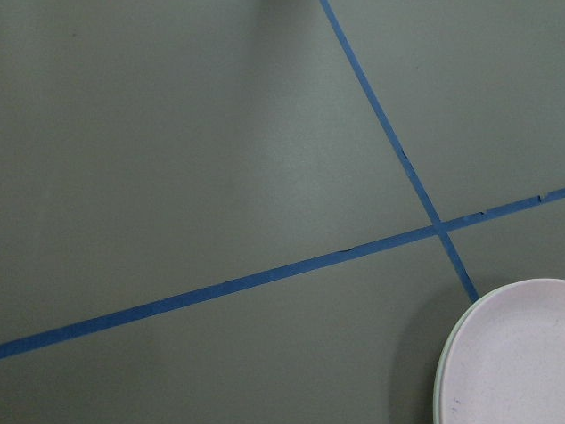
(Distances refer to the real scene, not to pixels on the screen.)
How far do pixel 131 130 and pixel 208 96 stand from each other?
0.259 ft

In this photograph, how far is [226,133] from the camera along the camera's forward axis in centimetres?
38.3

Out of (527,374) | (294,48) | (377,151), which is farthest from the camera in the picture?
(294,48)

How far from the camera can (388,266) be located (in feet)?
1.169

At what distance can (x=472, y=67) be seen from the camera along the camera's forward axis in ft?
1.576

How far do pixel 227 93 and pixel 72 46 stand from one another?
0.498 ft

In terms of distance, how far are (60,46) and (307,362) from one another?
1.184 feet

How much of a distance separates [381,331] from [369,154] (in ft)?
0.549

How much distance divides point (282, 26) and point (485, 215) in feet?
0.947

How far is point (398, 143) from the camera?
0.415 m

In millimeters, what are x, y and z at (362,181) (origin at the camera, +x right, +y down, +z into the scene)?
(75, -29, 388)

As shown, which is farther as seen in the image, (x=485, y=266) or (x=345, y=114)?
(x=345, y=114)

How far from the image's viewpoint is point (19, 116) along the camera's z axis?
35.3 cm

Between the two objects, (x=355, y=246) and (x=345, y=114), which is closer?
(x=355, y=246)

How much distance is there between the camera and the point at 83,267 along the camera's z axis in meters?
0.311

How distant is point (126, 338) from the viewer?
0.973 ft

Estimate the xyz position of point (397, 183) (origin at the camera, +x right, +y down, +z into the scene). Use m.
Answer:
(0.109, -0.027, 0.394)

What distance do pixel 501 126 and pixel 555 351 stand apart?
235 millimetres

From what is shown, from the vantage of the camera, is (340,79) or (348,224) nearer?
(348,224)

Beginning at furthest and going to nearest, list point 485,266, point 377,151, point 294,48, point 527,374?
point 294,48 → point 377,151 → point 485,266 → point 527,374

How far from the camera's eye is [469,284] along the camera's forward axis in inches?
14.31

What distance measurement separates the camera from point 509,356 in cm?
33.1

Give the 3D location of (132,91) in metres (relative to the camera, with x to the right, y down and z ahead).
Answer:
(-0.139, -0.112, 0.384)
